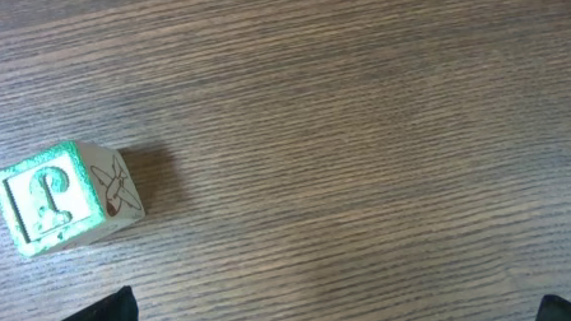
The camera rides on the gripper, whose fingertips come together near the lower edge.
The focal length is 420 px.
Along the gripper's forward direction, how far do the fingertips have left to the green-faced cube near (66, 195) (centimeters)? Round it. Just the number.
4
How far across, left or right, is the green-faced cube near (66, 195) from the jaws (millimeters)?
88 to the left
